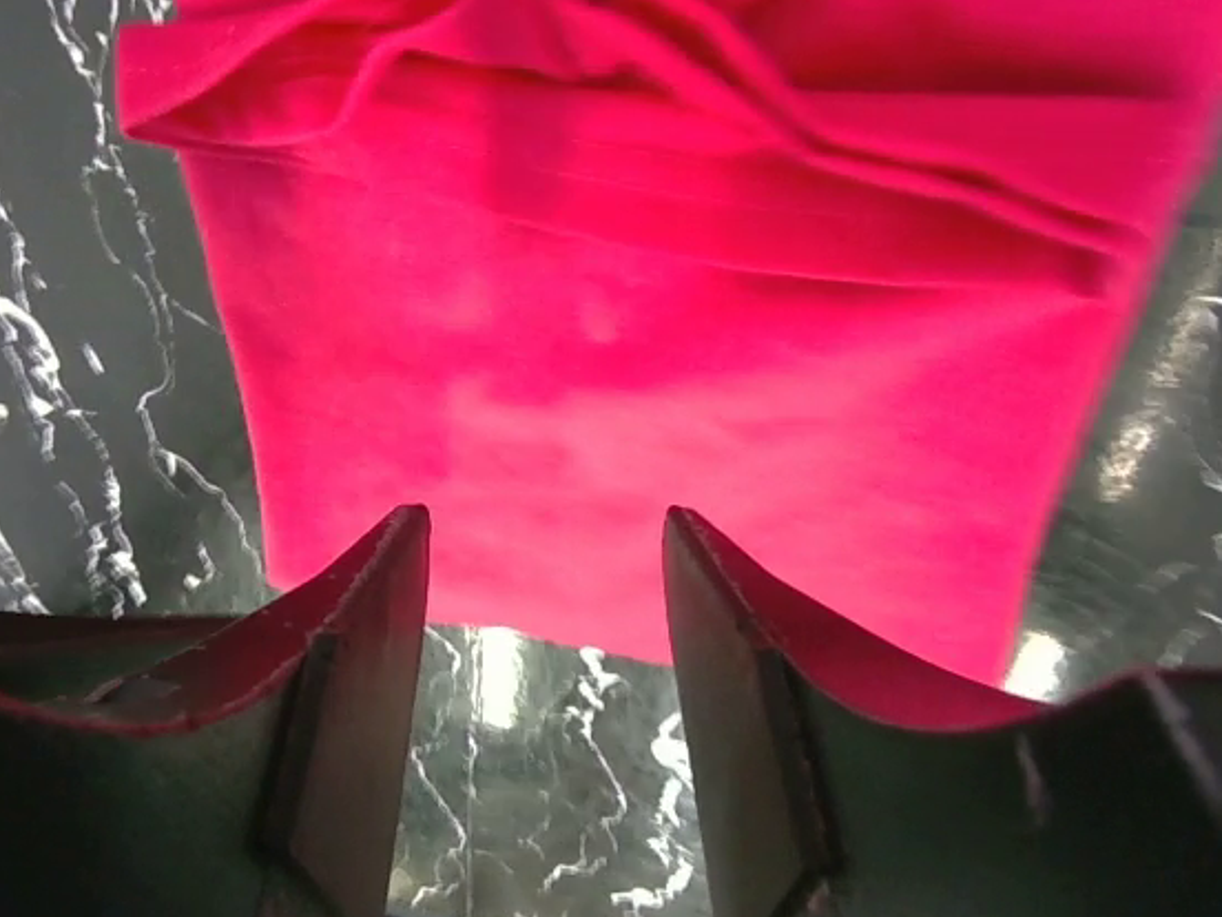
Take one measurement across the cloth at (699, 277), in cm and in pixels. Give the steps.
True span: about 21.3 cm
Opposite edges: (213, 277), (1147, 277)
Span in the image = 1147 - 213 = 934 px
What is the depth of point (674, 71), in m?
0.163
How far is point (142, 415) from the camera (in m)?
0.284
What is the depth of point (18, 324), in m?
0.278
